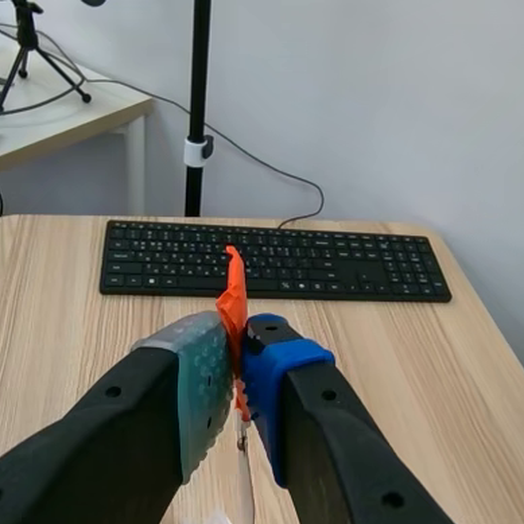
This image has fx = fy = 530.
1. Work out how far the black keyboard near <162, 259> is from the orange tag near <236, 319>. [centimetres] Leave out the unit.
50
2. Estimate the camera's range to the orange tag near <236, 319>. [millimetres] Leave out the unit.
126
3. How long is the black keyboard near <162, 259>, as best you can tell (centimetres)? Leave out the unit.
41
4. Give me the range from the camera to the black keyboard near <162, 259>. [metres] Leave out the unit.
0.60
